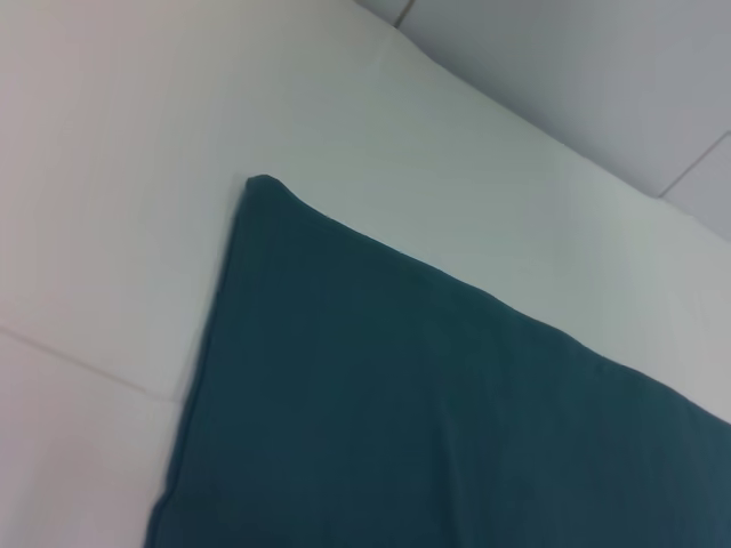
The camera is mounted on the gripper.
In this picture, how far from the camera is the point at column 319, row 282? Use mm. 388
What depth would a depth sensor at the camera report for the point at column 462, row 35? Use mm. 735
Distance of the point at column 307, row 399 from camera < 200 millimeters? No.
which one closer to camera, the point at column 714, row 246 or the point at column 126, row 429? point at column 126, row 429
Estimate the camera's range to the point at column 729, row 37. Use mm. 722
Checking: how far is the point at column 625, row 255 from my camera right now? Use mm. 664
